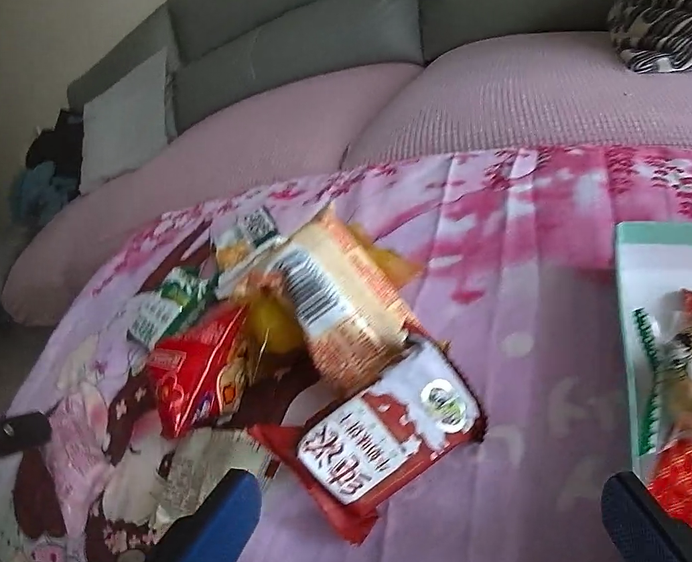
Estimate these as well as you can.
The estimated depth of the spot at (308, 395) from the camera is 20.7cm.
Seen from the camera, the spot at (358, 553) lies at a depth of 13.7cm.
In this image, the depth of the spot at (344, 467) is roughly 14.1cm.
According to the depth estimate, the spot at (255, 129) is 70.7cm from the camera.
